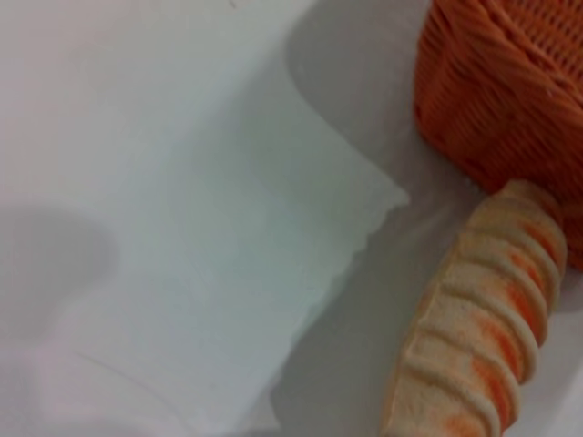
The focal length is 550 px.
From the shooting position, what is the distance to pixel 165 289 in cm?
22.5

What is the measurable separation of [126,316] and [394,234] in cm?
12.7

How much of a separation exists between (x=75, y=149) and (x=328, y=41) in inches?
5.46

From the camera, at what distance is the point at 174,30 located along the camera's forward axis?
265 mm

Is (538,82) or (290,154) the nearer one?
(538,82)

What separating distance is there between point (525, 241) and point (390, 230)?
65 mm

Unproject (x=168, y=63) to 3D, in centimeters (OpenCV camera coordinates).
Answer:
(-5.4, -7.3, 25.8)

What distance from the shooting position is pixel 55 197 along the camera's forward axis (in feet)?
0.738

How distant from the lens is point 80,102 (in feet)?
0.788

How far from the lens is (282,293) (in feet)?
0.784

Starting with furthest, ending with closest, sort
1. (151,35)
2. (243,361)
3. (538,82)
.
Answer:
(151,35), (243,361), (538,82)

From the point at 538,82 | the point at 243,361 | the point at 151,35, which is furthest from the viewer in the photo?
the point at 151,35

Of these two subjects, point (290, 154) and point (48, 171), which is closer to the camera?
point (48, 171)

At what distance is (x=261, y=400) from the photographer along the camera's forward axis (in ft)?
0.729

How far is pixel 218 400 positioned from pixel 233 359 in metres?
0.017

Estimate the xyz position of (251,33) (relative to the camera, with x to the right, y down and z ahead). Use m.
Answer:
(-0.017, -0.093, 0.277)

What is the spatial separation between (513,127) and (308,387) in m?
0.131

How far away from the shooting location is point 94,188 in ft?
0.756

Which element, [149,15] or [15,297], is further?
[149,15]

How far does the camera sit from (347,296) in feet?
0.810

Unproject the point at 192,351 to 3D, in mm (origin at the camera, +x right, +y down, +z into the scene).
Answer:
(-37, 52, 221)

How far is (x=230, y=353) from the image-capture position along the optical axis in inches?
8.84

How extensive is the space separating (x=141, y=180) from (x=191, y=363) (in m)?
0.079
